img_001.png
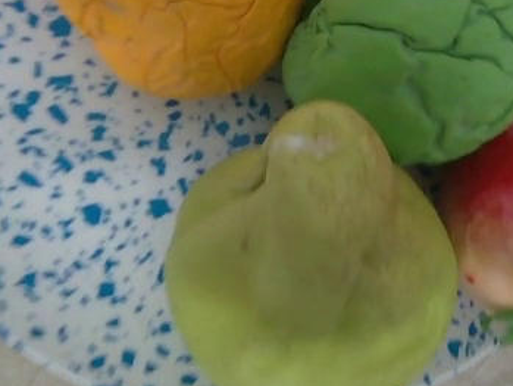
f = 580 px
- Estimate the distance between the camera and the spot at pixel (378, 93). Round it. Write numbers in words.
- five inches
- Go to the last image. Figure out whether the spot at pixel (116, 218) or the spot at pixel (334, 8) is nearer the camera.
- the spot at pixel (334, 8)
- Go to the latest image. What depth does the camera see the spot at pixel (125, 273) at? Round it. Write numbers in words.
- seven inches
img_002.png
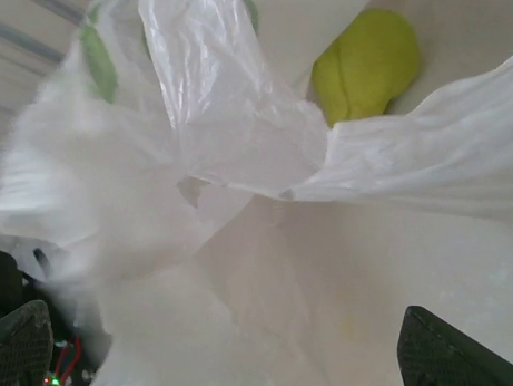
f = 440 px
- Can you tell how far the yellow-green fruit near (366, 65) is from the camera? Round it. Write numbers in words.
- eleven inches
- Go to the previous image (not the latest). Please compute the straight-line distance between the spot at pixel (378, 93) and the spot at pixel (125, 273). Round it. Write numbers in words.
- four inches
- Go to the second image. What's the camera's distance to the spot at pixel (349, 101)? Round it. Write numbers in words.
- eleven inches
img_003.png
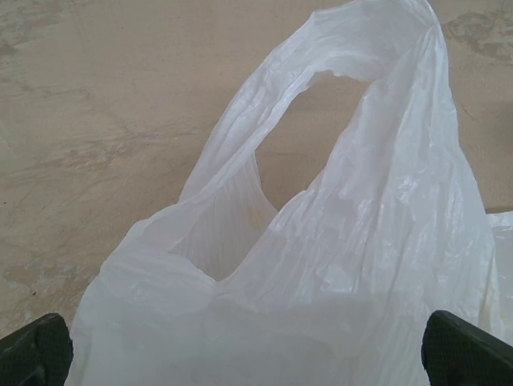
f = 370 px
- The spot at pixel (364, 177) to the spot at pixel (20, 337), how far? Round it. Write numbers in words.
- four inches
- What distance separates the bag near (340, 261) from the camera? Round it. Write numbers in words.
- five inches
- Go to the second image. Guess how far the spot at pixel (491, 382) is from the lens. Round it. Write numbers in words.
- three inches
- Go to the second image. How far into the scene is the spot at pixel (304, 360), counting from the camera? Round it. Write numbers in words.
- eleven inches
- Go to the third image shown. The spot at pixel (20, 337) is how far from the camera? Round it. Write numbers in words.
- three inches
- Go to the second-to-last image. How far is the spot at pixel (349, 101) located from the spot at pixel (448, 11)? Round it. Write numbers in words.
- three inches
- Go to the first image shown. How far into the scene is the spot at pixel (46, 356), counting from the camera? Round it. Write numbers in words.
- six inches
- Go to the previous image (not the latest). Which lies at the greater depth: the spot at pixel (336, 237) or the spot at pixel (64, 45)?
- the spot at pixel (64, 45)
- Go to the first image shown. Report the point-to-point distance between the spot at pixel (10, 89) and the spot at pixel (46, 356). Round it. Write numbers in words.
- three inches
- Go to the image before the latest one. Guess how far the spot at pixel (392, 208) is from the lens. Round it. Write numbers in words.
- eleven inches
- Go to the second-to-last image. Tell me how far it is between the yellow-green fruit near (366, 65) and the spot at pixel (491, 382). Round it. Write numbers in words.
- nine inches
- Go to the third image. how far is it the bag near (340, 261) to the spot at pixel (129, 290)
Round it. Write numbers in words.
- three inches
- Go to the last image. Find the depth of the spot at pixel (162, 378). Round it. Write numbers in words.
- five inches
